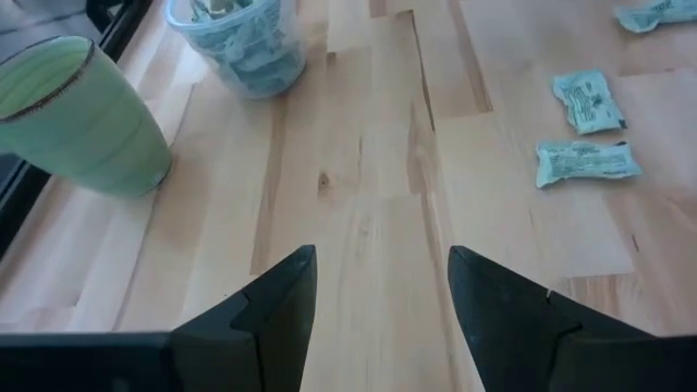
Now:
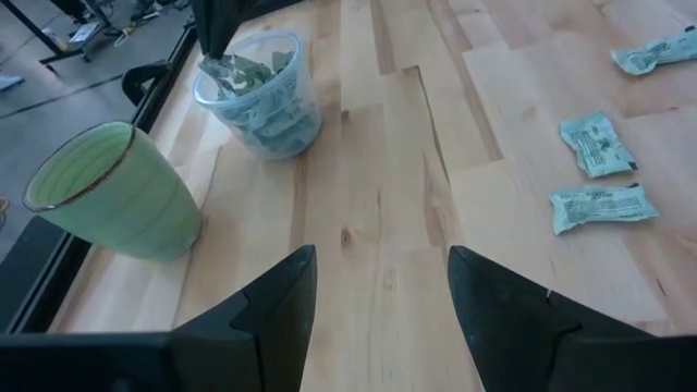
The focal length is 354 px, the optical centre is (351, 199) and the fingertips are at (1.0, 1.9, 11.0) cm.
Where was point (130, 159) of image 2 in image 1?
[87, 77]
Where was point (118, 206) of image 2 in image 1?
[74, 129]
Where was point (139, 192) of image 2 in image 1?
[99, 116]
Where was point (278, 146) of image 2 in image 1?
[256, 84]
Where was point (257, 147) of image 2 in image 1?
[234, 83]
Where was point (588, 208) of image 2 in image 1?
[573, 163]
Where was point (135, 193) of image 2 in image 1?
[93, 117]
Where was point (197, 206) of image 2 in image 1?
[167, 143]
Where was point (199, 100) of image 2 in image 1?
[171, 22]
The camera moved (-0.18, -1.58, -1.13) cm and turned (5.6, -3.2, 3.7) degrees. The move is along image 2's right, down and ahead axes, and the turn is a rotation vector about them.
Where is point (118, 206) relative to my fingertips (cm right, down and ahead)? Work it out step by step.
In image 1: (74, 129)
Lens distortion: small
Without the rotation = (74, 129) rotated by (-5.6, 3.2, -3.7) degrees = (105, 183)
Shift in y = 183 − 206 = -23 px
Pixels from centre = 183 − 199 = -16 px
Depth = (focal length × move down − pixels from centre × move ahead) ÷ shift = (354 × (-1.58) − (-16) × (-1.13)) ÷ (-23) = (-559.32 − 18.08) ÷ (-23) = -577.4 ÷ (-23) = 25.1 cm
Right of the camera ≈ -16.8 cm
Down from the camera ≈ 0.5 cm
Offset = (right, down, depth) − fingertips = (-16.8, 0.5, 25.1) − (1.0, 1.9, 11.0) = (-17.8, -1.4, 14.1) cm
Is that point where the fingertips would close? no
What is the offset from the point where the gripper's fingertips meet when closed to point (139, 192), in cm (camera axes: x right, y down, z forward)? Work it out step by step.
In image 1: (99, 116)
Lens distortion: small
Without the rotation = (99, 116) rotated by (-5.6, 3.2, -3.7) degrees = (128, 169)
Shift in y = 169 − 192 = -23 px
Pixels from centre = 169 − 199 = -30 px
Depth = (focal length × move down − pixels from centre × move ahead) ÷ shift = (354 × (-1.58) − (-30) × (-1.13)) ÷ (-23) = (-559.32 − 33.9) ÷ (-23) = -593.22 ÷ (-23) = 25.8 cm
Right of the camera ≈ -15.6 cm
Down from the camera ≈ -0.6 cm
Offset = (right, down, depth) − fingertips = (-15.6, -0.6, 25.8) − (1.0, 1.9, 11.0) = (-16.6, -2.5, 14.8) cm
Is that point where the fingertips would close? no
